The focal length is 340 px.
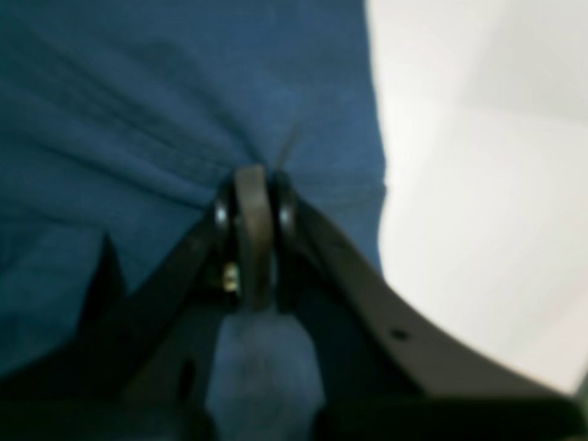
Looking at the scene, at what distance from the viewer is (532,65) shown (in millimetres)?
149

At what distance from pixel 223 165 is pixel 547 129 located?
5.72 inches

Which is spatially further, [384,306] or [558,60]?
[558,60]

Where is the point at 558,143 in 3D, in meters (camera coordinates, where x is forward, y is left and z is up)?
(0.160, -0.118, 0.035)

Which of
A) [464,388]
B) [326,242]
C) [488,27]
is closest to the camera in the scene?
[464,388]

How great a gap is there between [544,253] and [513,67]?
8.6 centimetres

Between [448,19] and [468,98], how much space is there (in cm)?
3.1

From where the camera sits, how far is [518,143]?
0.153 m

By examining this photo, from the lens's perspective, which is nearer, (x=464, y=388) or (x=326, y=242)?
(x=464, y=388)

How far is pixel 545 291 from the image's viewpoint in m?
0.172

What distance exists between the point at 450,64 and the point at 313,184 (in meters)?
0.075

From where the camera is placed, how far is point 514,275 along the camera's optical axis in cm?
16.4

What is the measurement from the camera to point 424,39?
0.131 meters

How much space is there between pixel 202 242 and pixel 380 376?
0.049 meters

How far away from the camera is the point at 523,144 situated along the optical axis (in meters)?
0.154

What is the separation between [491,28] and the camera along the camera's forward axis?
14.0cm

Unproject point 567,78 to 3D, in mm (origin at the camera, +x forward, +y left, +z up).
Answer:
(156, -119, 63)

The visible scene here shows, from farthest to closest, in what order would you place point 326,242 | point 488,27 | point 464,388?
point 488,27 → point 326,242 → point 464,388

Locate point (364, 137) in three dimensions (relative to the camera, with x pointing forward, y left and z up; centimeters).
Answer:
(12.5, -2.5, 3.0)

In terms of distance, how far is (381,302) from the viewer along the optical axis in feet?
0.211

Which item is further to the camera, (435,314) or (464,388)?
(435,314)

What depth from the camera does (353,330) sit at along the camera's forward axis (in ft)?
0.203

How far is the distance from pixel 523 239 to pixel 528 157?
0.121 feet
